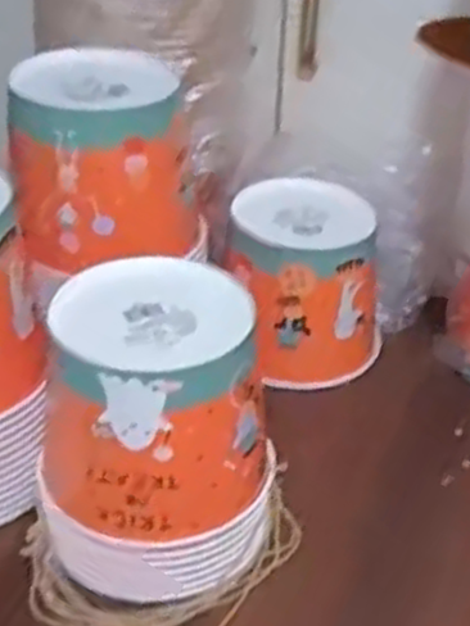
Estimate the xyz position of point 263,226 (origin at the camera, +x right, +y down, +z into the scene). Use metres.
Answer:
(0.027, -0.077, 0.841)

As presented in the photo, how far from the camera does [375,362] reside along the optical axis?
868mm

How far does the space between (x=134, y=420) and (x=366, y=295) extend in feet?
1.065

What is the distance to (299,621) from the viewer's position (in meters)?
0.641

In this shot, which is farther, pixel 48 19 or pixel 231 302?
pixel 48 19

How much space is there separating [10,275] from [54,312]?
5.3 cm

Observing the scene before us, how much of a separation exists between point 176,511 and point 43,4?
491 mm

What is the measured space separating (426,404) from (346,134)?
303 millimetres

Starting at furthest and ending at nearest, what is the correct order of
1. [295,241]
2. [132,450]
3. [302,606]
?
[295,241] > [302,606] > [132,450]

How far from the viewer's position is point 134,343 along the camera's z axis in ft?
1.984

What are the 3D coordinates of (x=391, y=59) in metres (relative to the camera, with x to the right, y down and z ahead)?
(0.156, -0.252, 0.935)

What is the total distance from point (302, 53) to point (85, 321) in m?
0.464

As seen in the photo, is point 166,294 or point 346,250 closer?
point 166,294

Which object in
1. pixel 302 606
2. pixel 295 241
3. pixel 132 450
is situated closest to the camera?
pixel 132 450

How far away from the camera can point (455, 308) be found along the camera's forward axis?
2.830 feet

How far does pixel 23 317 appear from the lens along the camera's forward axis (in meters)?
0.660

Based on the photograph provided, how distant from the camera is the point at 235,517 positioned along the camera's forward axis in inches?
25.34

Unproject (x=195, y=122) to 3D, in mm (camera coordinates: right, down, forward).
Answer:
(-34, -173, 869)

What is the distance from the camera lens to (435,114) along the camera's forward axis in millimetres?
875

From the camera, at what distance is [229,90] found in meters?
0.904

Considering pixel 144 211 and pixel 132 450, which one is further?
pixel 144 211

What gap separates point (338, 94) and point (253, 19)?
11.0 centimetres

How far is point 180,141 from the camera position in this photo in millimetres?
753
